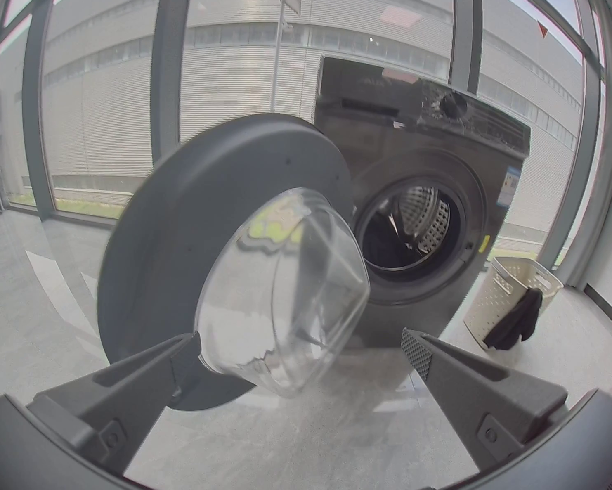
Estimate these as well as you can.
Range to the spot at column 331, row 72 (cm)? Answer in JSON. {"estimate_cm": 33.4}
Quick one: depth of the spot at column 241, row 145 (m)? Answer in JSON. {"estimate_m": 0.157}
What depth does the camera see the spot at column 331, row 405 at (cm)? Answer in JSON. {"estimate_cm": 56.2}
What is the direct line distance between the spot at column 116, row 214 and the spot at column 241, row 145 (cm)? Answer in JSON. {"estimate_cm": 162.0}
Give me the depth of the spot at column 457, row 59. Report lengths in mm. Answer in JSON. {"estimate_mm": 702}
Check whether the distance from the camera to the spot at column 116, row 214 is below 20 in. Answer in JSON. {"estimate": false}
